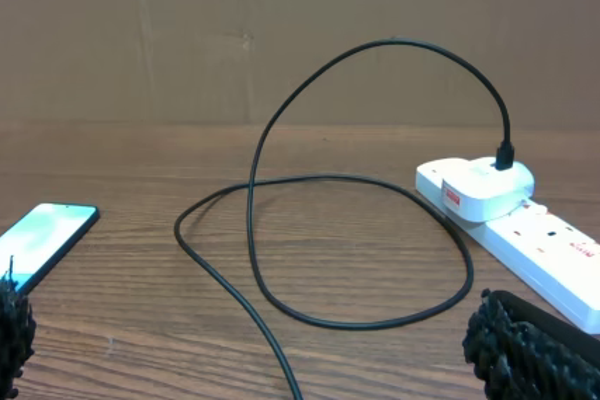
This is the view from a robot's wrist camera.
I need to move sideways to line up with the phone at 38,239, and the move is 21.0 centimeters left.
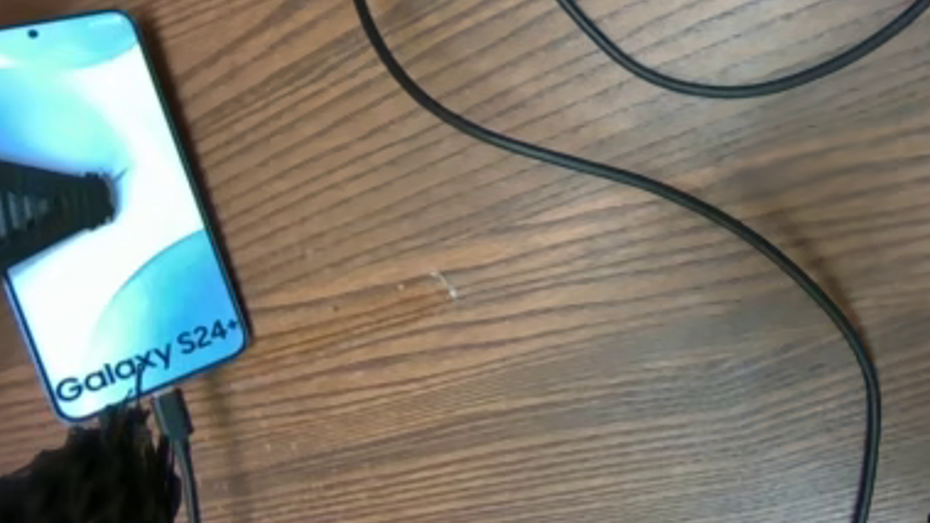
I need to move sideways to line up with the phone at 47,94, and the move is 22.2 centimeters left.
